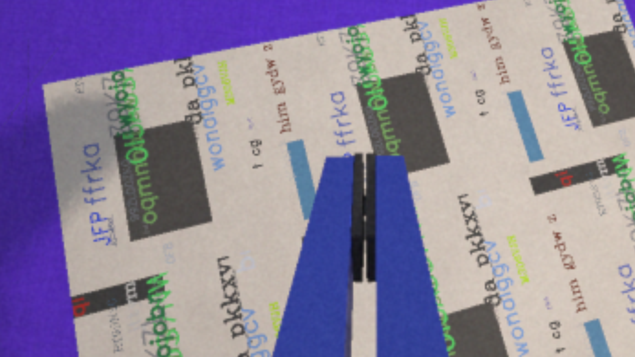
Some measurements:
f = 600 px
What's the forward offset of the sheet of paper at (505, 200) from the fingertips along the tool axis? Tell me briefly.
Approx. 0.086 metres.
Approach-axis distance from fingertips to the surface at (262, 136), please. Tell me briefly.
0.096 metres more.
Is the surface at (511, 324) at a distance of less than 0.3 metres from the tips of the gripper fingers?
Yes
Operator question: is the sheet of paper at (505, 200) to the gripper's left in this view?
No
